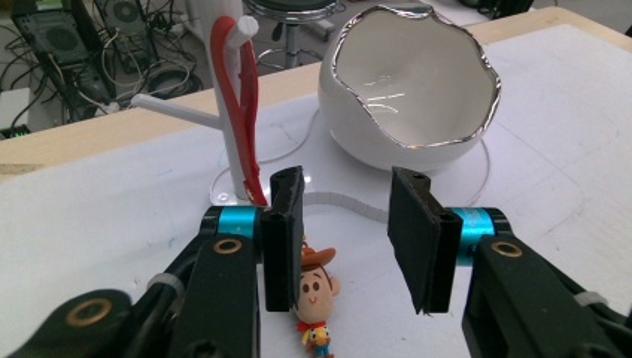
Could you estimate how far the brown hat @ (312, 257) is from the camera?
7.9 in.
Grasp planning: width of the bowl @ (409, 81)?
4.9 in.
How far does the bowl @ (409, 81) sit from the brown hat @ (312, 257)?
7.5 in.
